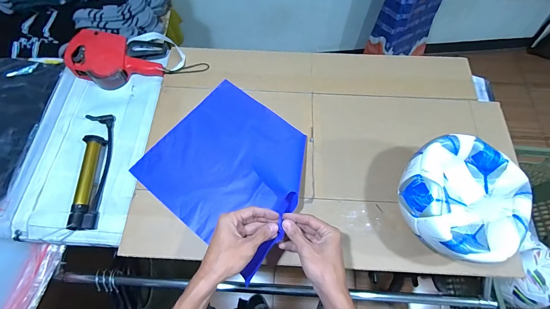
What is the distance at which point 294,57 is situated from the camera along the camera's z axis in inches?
27.74

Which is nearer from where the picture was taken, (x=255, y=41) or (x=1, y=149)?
(x=1, y=149)

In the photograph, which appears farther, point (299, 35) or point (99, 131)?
point (299, 35)

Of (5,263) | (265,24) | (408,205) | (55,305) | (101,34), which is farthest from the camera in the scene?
(265,24)

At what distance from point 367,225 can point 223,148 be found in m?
0.335

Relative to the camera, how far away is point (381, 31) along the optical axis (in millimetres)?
1557

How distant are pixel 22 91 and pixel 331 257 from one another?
81.5 centimetres

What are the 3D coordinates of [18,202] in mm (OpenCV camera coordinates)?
(-508, 96, 574)

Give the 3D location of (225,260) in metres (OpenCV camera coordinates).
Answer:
(-0.072, 0.153, 0.419)

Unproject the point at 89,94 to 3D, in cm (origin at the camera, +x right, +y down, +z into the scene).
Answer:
(-44.3, -14.2, 68.9)

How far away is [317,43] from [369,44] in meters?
0.345

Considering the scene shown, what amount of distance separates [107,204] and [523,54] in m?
2.425

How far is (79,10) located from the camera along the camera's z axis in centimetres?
82.2

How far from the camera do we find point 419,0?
1.440 meters

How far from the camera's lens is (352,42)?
1.869 meters

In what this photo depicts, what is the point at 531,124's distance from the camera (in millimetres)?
1833

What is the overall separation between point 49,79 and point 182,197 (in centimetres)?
48.8

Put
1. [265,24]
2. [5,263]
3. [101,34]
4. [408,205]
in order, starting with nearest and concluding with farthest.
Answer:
[408,205]
[5,263]
[101,34]
[265,24]

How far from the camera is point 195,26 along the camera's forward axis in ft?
5.584

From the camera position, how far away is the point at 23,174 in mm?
604

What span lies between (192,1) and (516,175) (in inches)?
65.45

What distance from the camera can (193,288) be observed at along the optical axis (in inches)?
16.05
